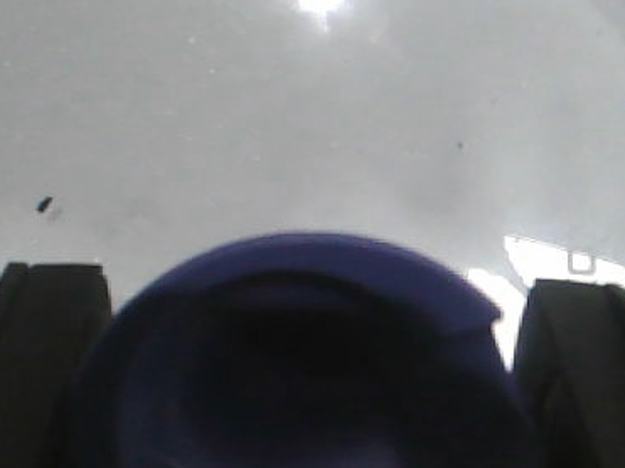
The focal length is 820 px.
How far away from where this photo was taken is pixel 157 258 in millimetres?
150

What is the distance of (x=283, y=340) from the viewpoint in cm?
9.3

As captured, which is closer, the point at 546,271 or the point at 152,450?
the point at 152,450

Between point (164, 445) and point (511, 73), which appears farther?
point (511, 73)

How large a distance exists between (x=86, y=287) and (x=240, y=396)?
0.077 ft

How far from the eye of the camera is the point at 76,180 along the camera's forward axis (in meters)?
0.146

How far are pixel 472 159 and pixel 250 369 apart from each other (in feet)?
0.238

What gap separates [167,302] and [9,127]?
0.222 ft

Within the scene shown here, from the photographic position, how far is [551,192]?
0.151 m

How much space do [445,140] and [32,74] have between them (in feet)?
0.239

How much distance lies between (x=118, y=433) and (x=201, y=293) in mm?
16

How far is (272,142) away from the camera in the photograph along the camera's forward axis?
146 millimetres

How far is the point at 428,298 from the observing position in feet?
0.299

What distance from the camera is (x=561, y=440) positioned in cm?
9.2

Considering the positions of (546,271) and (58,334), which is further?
(546,271)

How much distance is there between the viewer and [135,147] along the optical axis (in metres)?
0.145

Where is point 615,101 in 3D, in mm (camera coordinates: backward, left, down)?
(-146, -54, -24)

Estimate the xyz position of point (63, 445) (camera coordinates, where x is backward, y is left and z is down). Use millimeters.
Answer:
(-87, 25, 21)

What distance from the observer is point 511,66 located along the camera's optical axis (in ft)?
0.472

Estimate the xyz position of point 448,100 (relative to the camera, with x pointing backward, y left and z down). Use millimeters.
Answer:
(-145, -24, -24)
